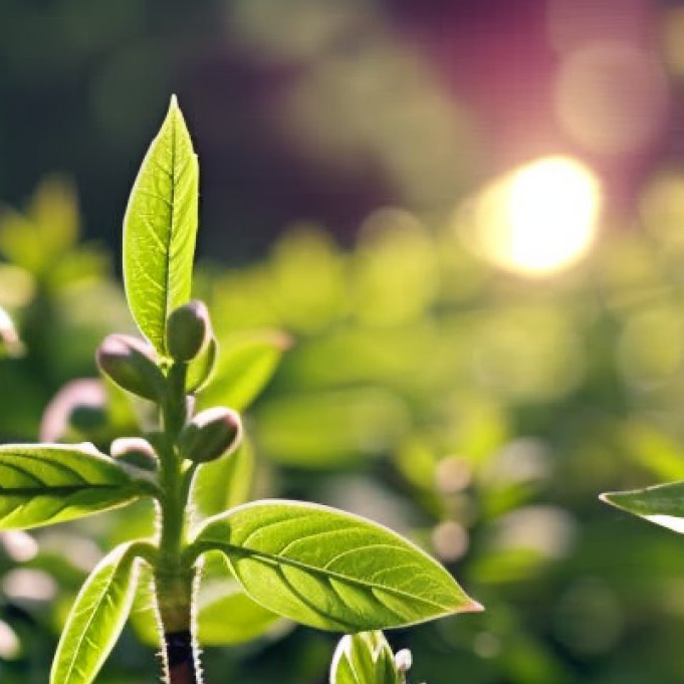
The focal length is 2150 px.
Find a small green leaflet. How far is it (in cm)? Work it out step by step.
Pixel: (330, 567)
Endpoints: (200, 531), (479, 608)
Size in pixels = √((479 − 200)² + (608 − 531)²) = 289 px
Physical size ≈ 4.1 cm
Depth = focal length × physical size / size in pixels = 2150 × 4.1 / 289 = 30.5 cm
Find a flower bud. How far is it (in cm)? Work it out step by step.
Pixel: (131, 366)
Endpoints: (102, 340), (162, 395)
Size in pixels = √((162 − 102)² + (395 − 340)²) = 81 px
Physical size ≈ 1.1 cm
Depth = focal length × physical size / size in pixels = 2150 × 1.1 / 81 = 29.2 cm
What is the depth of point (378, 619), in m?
0.301
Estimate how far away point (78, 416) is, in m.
0.398
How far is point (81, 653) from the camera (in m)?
0.310
